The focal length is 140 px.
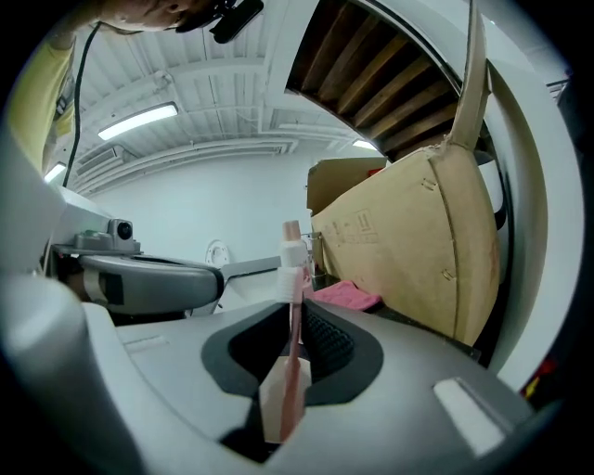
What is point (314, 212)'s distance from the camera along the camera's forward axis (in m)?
0.608

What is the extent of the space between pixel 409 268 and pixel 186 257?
9.408 ft

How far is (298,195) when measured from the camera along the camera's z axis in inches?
103.60

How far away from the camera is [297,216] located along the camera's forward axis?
103.47 inches

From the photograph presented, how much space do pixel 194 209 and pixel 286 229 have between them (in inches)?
104.52

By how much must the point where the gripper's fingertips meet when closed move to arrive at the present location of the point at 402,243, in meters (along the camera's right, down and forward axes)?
(0.172, -0.038, 0.084)

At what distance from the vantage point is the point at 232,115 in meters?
1.656

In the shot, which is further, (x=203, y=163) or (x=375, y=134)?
(x=203, y=163)

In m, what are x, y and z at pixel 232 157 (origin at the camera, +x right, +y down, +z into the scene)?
(-1.206, -1.421, 2.284)

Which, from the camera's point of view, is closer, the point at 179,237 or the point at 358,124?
the point at 358,124

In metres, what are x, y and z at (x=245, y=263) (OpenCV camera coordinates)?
(-0.321, 0.187, 0.827)

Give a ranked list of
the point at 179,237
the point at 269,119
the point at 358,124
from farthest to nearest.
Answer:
1. the point at 179,237
2. the point at 269,119
3. the point at 358,124

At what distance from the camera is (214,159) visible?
7.200 ft

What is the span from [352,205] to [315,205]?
31.1 cm

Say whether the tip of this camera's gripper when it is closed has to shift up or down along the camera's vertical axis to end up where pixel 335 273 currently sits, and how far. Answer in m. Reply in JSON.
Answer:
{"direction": "down", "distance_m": 0.088}

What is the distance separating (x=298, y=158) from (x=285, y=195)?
84.1cm

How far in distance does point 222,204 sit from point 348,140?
8.721 ft

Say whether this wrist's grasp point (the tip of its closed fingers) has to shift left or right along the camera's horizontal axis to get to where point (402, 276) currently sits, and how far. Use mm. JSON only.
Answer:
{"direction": "right", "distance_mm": 188}

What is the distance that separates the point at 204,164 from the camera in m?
2.148

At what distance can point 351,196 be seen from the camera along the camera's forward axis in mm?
273

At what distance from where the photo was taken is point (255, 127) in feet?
6.676

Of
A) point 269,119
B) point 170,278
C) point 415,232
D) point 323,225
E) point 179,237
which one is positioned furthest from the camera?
point 179,237

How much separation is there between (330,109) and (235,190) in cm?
194.3

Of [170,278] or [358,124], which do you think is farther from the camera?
[358,124]

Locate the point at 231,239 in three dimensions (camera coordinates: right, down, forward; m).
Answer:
(-1.145, 0.106, 2.306)

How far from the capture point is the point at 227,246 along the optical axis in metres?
2.285

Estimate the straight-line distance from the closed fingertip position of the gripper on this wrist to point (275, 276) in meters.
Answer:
0.524
